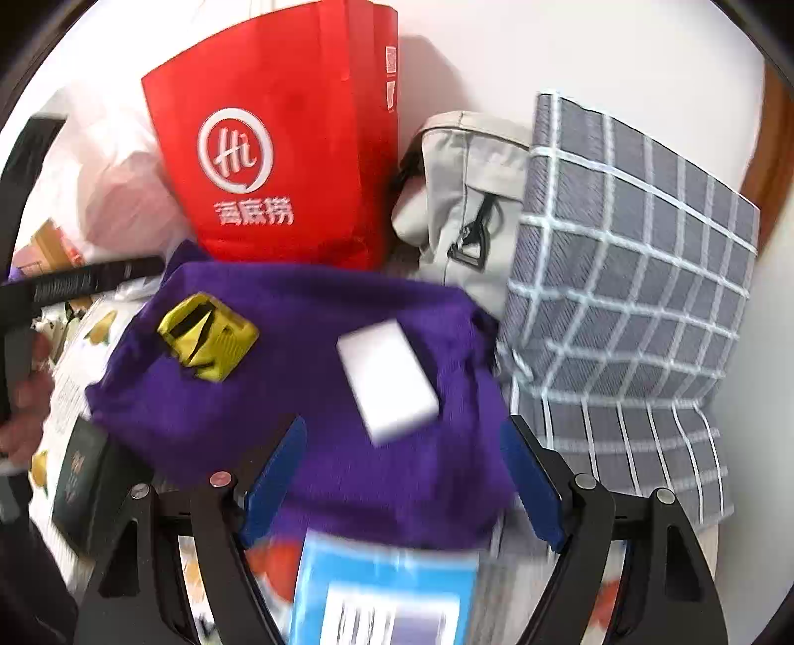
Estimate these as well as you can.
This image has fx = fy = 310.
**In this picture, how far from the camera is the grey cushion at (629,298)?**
0.168 meters.

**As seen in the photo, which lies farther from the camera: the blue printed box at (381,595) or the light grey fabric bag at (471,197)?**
The light grey fabric bag.

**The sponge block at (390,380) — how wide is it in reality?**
0.050 meters.

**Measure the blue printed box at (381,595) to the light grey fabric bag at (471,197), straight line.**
0.266 meters.

